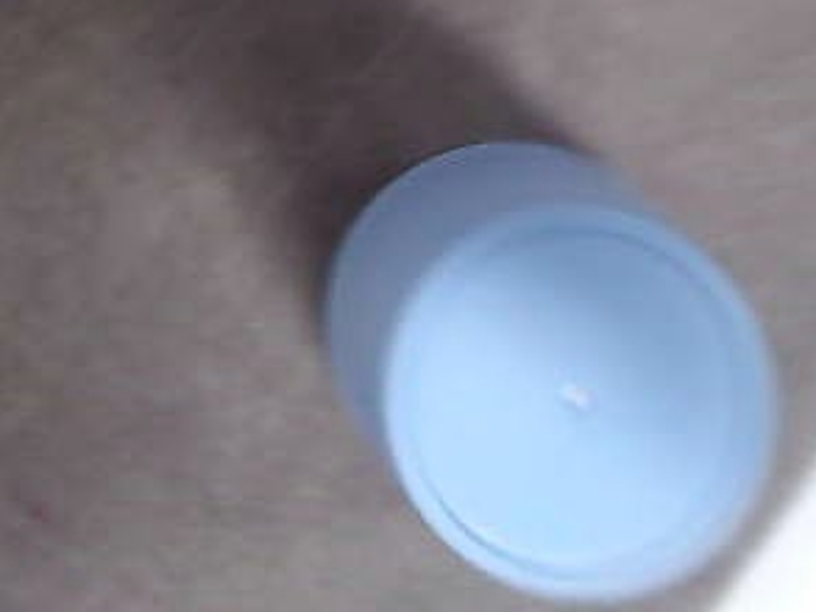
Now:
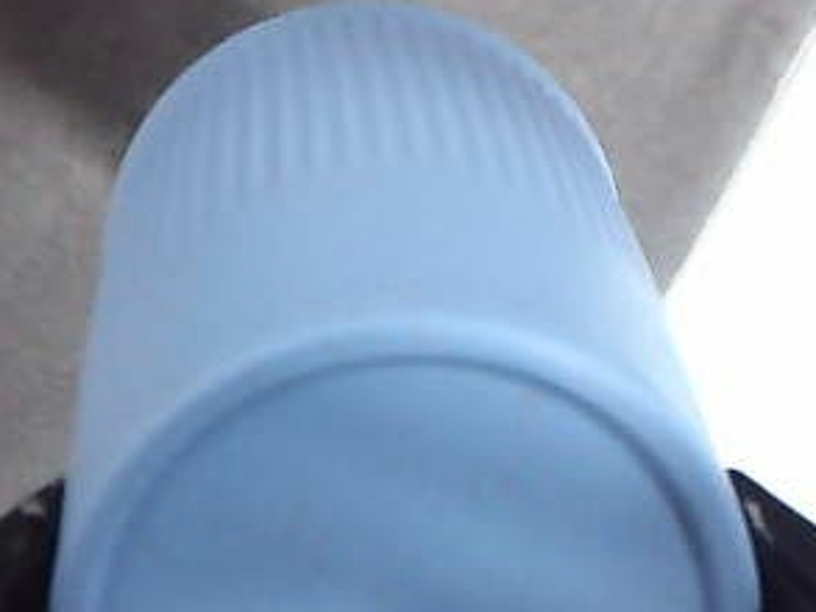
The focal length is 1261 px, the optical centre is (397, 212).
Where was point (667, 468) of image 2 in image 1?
moved
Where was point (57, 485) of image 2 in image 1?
on the gripper
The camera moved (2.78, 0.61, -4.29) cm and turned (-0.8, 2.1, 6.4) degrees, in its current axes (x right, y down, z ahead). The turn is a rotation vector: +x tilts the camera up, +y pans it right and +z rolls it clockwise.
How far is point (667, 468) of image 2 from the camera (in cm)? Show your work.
Match in image 1: it moved, so can't triangulate
Depth by eye ≈ 9.6 cm
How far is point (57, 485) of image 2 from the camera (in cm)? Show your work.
Match in image 1: it moves with the camera, so can't triangulate
Depth by eye ≈ 12.1 cm
